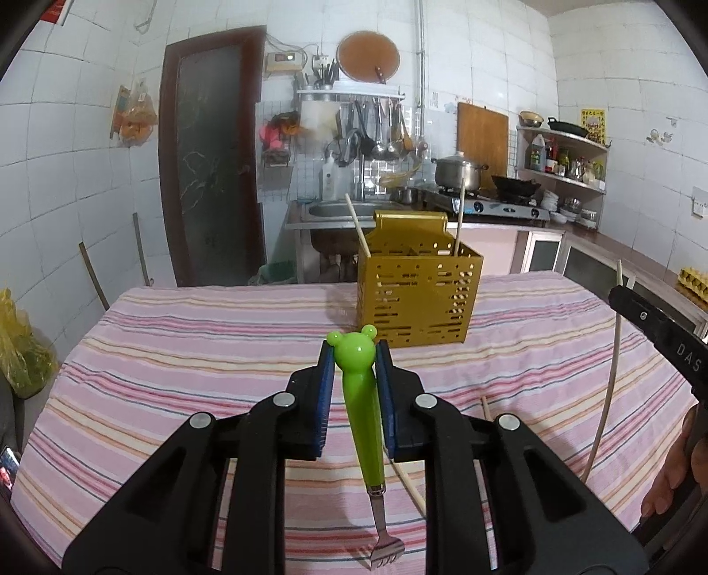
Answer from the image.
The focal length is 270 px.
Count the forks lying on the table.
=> One fork
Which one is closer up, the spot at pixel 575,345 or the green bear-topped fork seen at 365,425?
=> the green bear-topped fork seen at 365,425
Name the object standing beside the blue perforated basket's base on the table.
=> The basket is gold-yellow, not blue
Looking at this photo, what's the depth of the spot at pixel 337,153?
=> about 136.8 cm
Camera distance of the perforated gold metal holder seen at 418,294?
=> about 33.0 cm
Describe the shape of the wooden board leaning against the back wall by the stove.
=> Rectangular
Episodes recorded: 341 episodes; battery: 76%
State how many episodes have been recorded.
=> 341 episodes
